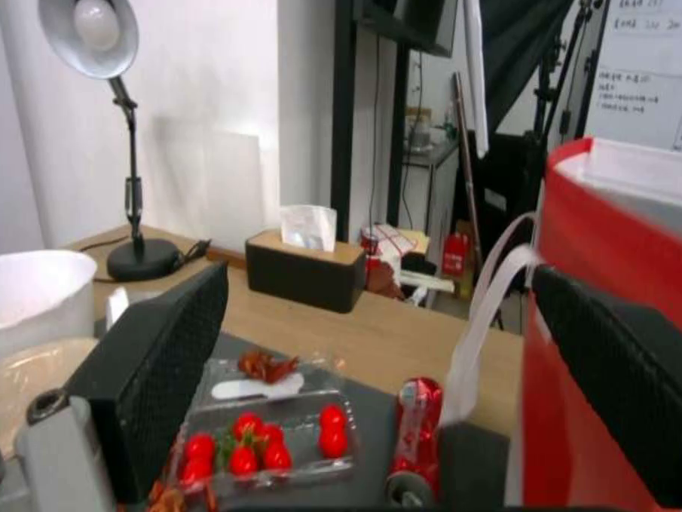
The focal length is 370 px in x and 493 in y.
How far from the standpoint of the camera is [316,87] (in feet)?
2.832

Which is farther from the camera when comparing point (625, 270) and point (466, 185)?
point (466, 185)

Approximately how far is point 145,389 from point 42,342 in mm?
540

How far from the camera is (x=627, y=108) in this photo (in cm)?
176.4

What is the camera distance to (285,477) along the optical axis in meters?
0.388

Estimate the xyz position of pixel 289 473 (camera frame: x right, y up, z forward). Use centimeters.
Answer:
(-5.4, -17.0, 38.1)

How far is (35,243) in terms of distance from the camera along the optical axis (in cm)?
113.0

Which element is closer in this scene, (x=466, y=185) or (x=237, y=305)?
(x=237, y=305)

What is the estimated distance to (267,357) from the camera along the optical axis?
53.5 centimetres

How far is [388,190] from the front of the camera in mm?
1357

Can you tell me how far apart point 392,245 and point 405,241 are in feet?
0.196

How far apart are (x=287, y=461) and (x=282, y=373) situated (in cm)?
13.7

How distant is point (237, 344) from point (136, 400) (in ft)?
1.827

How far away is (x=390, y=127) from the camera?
128.3cm

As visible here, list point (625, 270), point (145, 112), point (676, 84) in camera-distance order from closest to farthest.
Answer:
point (625, 270)
point (145, 112)
point (676, 84)

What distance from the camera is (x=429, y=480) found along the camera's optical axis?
13.83 inches

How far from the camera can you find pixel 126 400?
0.069 metres

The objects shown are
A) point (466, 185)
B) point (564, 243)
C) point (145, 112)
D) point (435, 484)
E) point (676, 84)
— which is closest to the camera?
point (564, 243)

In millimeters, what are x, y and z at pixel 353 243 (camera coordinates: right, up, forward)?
(38, 30, 1154)

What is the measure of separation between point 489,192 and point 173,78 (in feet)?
6.496

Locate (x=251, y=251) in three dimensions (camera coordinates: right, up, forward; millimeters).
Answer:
(-178, 7, 727)

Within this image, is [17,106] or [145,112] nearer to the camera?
[145,112]

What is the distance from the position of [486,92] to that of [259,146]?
0.676 metres
